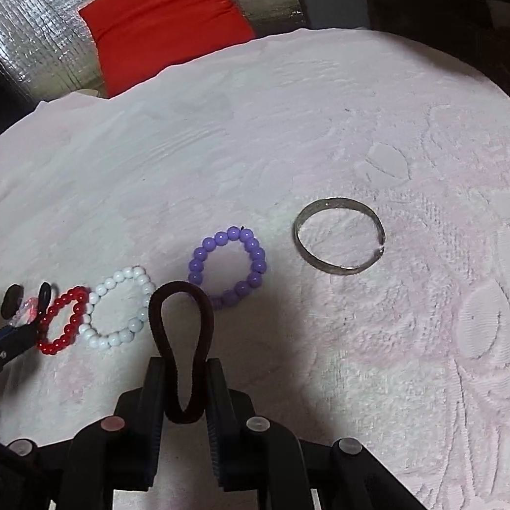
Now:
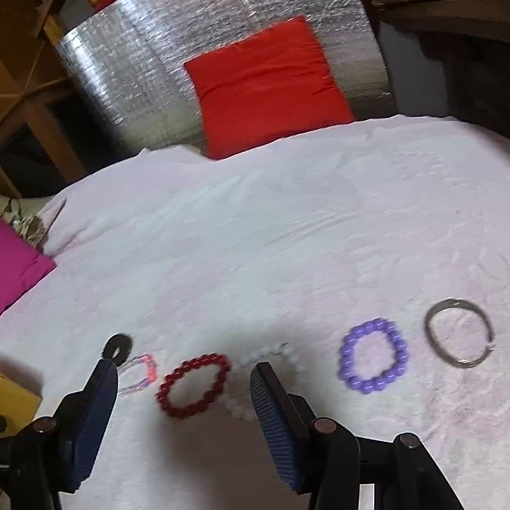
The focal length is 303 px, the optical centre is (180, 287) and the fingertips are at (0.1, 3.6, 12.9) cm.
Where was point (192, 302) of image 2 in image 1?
[64, 243]
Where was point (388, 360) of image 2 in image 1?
[243, 272]
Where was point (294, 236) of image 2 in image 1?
[157, 158]
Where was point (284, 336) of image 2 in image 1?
[137, 260]
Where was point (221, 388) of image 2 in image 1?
[82, 319]
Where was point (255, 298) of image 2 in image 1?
[114, 227]
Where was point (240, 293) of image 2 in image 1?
[102, 225]
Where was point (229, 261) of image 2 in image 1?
[97, 196]
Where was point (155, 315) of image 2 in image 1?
[37, 261]
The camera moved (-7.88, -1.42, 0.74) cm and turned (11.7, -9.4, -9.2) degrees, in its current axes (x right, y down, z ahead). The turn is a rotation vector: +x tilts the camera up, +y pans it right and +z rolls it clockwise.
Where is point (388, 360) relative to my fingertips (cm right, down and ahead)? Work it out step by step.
In image 1: (243, 272)
Lens distortion: too large to triangulate
Depth ≈ 17.1 cm
Right of the camera ≈ 14.6 cm
Down from the camera ≈ 5.1 cm
From the fingertips = (right, down, depth) - fingertips = (14.6, 5.1, 17.1) - (0.1, 3.6, 12.9) = (14.5, 1.5, 4.2) cm
Between the fingers? no
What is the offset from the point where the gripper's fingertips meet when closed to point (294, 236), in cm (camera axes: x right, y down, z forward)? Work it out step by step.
In image 1: (157, 158)
Lens distortion: too large to triangulate
Depth ≈ 31.2 cm
Right of the camera ≈ 12.5 cm
Down from the camera ≈ -5.6 cm
From the fingertips = (right, down, depth) - fingertips = (12.5, -5.6, 31.2) - (0.1, 3.6, 12.9) = (12.4, -9.2, 18.3) cm
Between the fingers? no
